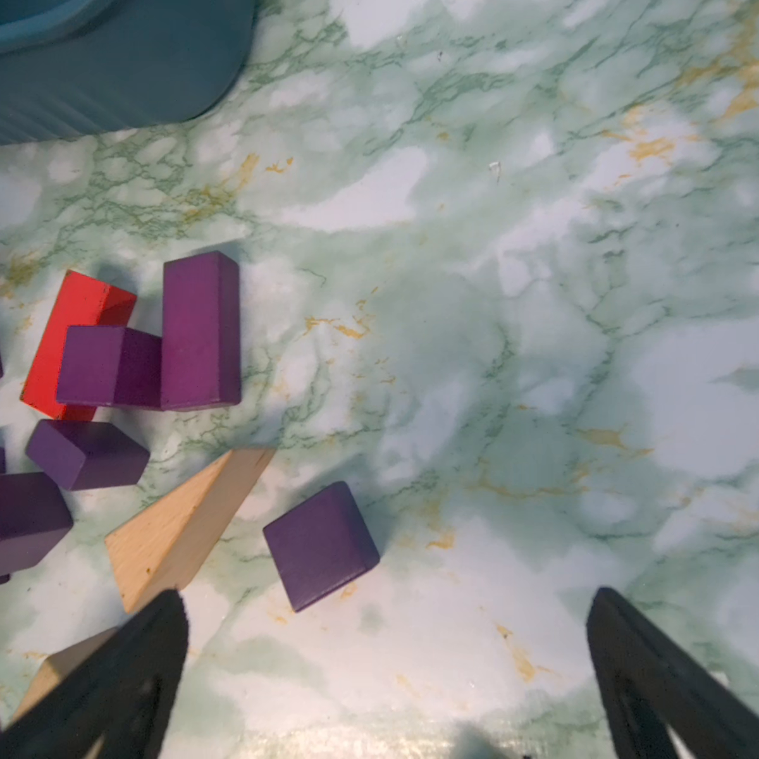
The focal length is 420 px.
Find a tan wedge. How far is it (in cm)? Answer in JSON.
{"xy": [185, 525], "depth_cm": 14.1}
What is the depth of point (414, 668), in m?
0.144
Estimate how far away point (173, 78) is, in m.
0.178
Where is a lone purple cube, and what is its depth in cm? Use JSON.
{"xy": [319, 544], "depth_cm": 14.3}
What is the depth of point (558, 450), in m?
0.143
